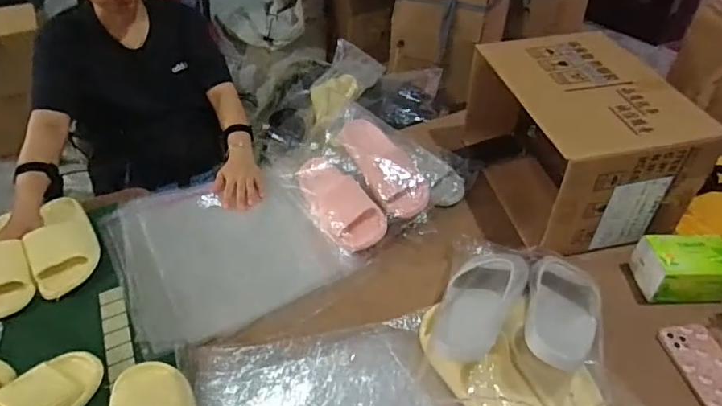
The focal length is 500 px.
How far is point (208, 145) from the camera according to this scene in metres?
1.27

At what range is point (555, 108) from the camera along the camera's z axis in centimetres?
82.8

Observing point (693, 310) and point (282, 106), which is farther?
point (282, 106)

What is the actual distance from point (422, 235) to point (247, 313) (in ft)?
1.11

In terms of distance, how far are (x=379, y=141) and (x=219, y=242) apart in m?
0.35

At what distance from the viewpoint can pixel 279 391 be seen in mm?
707

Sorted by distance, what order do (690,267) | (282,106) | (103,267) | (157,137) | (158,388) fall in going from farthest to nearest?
(282,106) > (157,137) > (103,267) > (690,267) > (158,388)

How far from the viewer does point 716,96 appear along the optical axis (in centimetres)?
172.6

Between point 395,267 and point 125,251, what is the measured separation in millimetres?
478

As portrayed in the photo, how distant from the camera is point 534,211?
0.94 meters

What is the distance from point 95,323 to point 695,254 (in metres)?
0.96

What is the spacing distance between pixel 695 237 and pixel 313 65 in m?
1.04

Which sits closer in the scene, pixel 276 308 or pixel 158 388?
pixel 158 388

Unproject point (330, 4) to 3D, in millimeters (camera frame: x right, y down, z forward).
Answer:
(-132, -868, 2189)

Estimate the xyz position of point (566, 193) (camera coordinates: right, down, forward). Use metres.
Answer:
(0.320, -0.015, 0.769)

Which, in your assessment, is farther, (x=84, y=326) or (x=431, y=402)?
(x=84, y=326)

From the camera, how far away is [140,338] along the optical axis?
2.501 ft

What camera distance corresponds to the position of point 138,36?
1.13 m

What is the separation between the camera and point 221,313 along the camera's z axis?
802 millimetres

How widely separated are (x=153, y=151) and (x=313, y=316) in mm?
679

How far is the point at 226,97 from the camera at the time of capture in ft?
3.81

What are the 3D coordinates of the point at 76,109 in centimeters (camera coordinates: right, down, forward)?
(-64.2, -21.1, 115.2)

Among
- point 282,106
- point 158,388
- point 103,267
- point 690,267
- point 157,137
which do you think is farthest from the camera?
point 282,106
